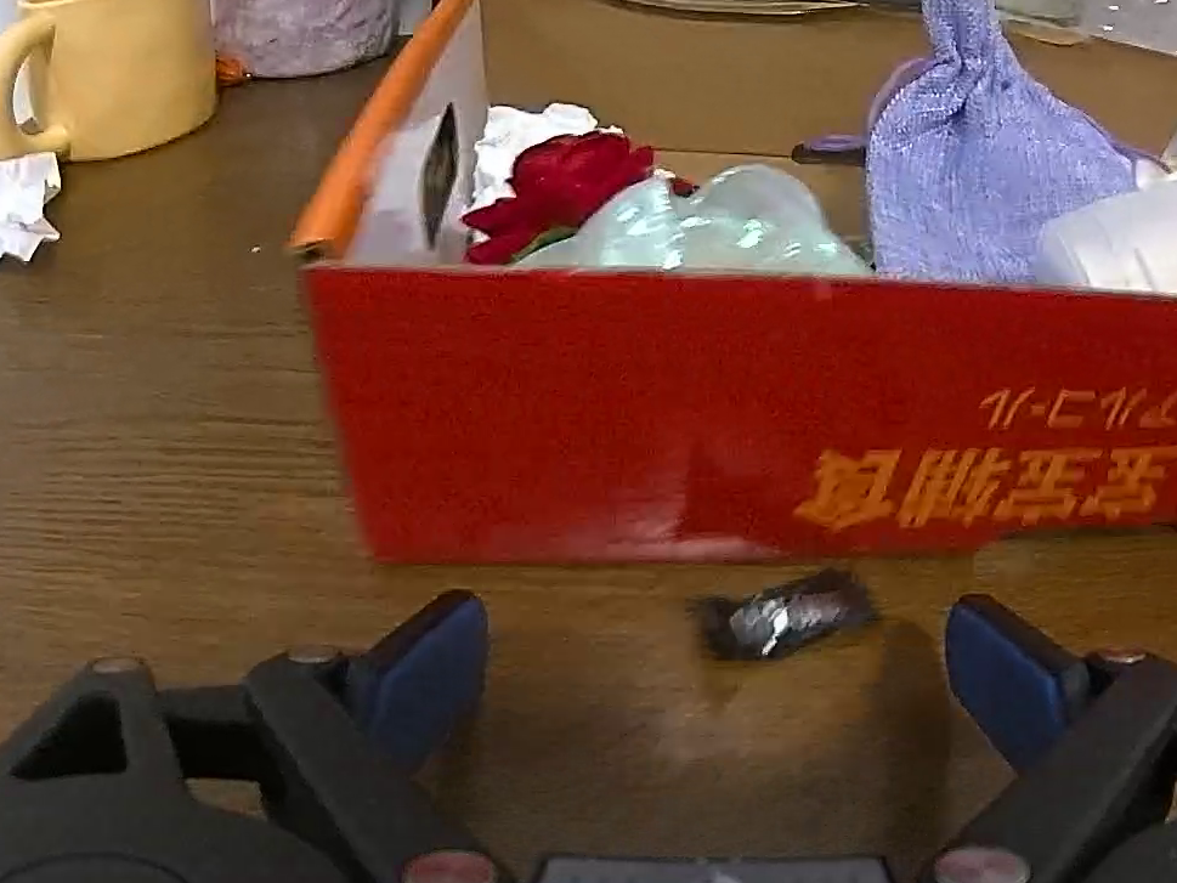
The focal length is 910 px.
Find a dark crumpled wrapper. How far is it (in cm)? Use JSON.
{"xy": [786, 615], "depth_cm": 16.7}
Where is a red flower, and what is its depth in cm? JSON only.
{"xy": [567, 181], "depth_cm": 22.6}
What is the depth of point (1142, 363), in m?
0.162
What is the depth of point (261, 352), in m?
0.229
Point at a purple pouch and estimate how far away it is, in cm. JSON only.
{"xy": [968, 157], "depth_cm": 26.1}
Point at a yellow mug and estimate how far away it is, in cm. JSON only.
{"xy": [118, 54], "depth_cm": 30.4}
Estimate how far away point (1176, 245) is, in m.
0.194
